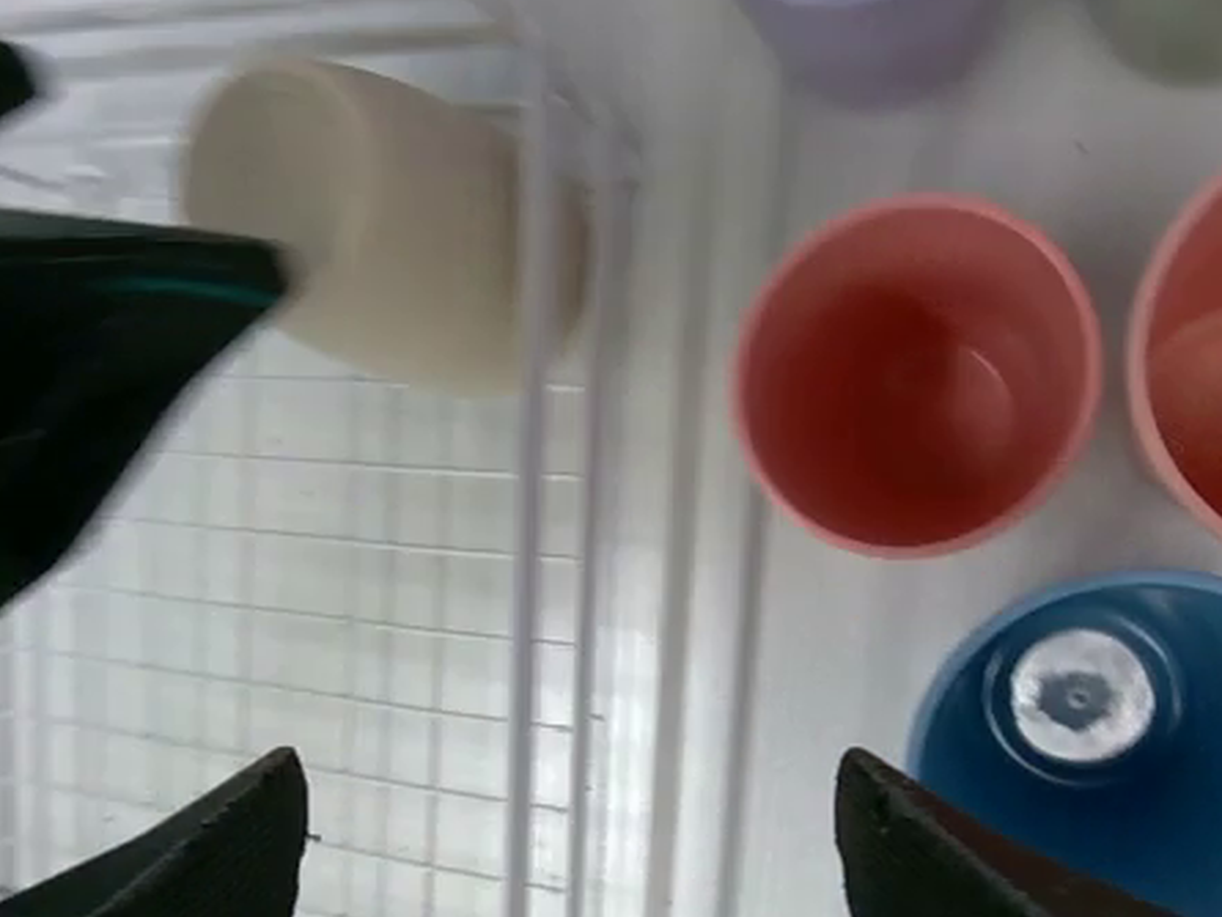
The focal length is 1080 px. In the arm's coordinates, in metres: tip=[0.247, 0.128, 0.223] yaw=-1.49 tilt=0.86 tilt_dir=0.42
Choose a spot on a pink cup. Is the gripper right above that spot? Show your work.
Pink cup: at (918, 366)
Where the gripper would land: (808, 640)
Error right in the picture: about 0.034 m
Error up in the picture: about 0.085 m
Picture right, in the arm's axes = (cos(yaw), sin(yaw)) = (cos(-1.49), sin(-1.49)) = (0.081, -0.997)
Picture up, in the arm's axes = (-sin(yaw), cos(yaw)) = (0.997, 0.081)
Move = error right * picture right + error up * picture up = 0.034 * (0.081, -0.997) + 0.085 * (0.997, 0.081) = (0.087, -0.027) m
Goal = tip + move = (0.247, 0.128) + (0.087, -0.027) = (0.334, 0.101) m
Length of the move = sqrt(0.087^2 + (-0.027)^2) = 0.091 m
Lined up (within 0.02 m)? 0.091 >= 0.02, so no
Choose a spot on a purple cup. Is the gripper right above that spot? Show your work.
Purple cup: at (869, 31)
Where the gripper would land: (808, 640)
Error right in the picture: about 0.027 m
Error up in the picture: about 0.149 m
Picture right, in the arm's axes = (cos(yaw), sin(yaw)) = (cos(-1.49), sin(-1.49)) = (0.081, -0.997)
Picture up, in the arm's axes = (-sin(yaw), cos(yaw)) = (0.997, 0.081)
Move = error right * picture right + error up * picture up = 0.027 * (0.081, -0.997) + 0.149 * (0.997, 0.081) = (0.151, -0.015) m
Goal = tip + move = (0.247, 0.128) + (0.151, -0.015) = (0.398, 0.113) m
Length of the move = sqrt(0.151^2 + (-0.015)^2) = 0.152 m
Lined up (within 0.02 m)? 0.152 >= 0.02, so no
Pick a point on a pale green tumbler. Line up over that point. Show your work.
Pale green tumbler: at (1184, 17)
Where the gripper would land: (808, 640)
Error right in the picture: about 0.095 m
Error up in the picture: about 0.151 m
Picture right, in the arm's axes = (cos(yaw), sin(yaw)) = (cos(-1.49), sin(-1.49)) = (0.081, -0.997)
Picture up, in the arm's axes = (-sin(yaw), cos(yaw)) = (0.997, 0.081)
Move = error right * picture right + error up * picture up = 0.095 * (0.081, -0.997) + 0.151 * (0.997, 0.081) = (0.158, -0.082) m
Goal = tip + move = (0.247, 0.128) + (0.158, -0.082) = (0.405, 0.046) m
Length of the move = sqrt(0.158^2 + (-0.082)^2) = 0.178 m
Already lined up (within 0.02 m)? 0.178 >= 0.02, so no
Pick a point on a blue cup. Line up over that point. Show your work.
Blue cup: at (1162, 731)
Where the gripper would land: (808, 640)
Error right in the picture: about 0.104 m
Error up in the picture: about -0.025 m
Picture right, in the arm's axes = (cos(yaw), sin(yaw)) = (cos(-1.49), sin(-1.49)) = (0.081, -0.997)
Picture up, in the arm's axes = (-sin(yaw), cos(yaw)) = (0.997, 0.081)
Move = error right * picture right + error up * picture up = 0.104 * (0.081, -0.997) + (-0.025) * (0.997, 0.081) = (-0.017, -0.106) m
Goal = tip + move = (0.247, 0.128) + (-0.017, -0.106) = (0.230, 0.022) m
Length of the move = sqrt((-0.017)^2 + (-0.106)^2) = 0.107 m
Already lined up (within 0.02 m)? 0.107 >= 0.02, so no
